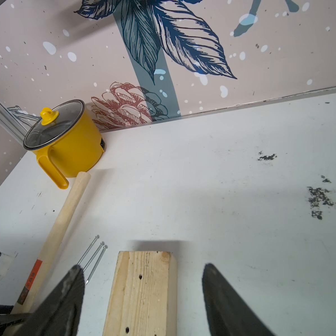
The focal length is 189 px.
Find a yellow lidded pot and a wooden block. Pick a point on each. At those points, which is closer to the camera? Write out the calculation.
Yellow lidded pot: pixel (67, 143), depth ≈ 42.5 cm
Wooden block: pixel (143, 294), depth ≈ 23.2 cm
Depths: 23.2 < 42.5
Closer: wooden block
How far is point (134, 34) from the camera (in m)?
0.419
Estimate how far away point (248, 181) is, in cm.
31.3
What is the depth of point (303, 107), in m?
0.360
